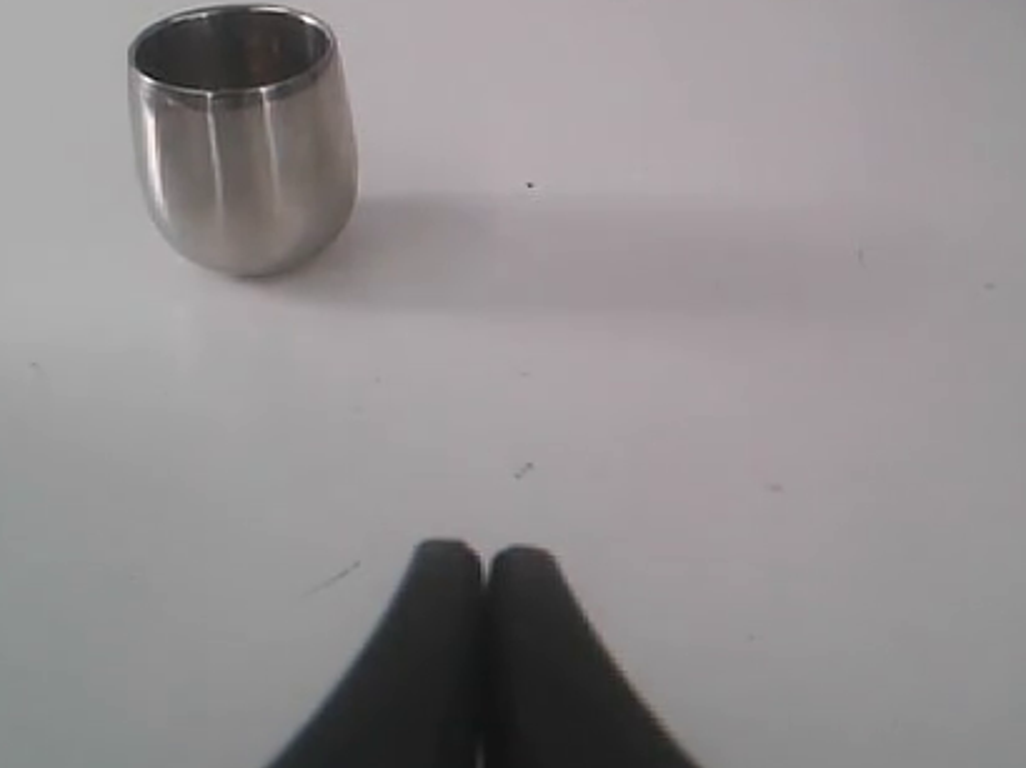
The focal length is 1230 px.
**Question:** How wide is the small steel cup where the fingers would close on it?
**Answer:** 0.071 metres

